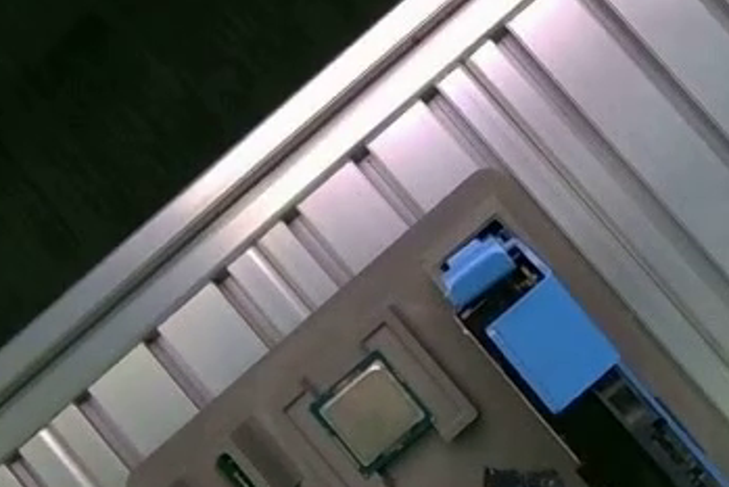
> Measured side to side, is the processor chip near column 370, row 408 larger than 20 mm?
yes
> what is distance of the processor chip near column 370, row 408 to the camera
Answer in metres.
Somewhere near 0.330 m.
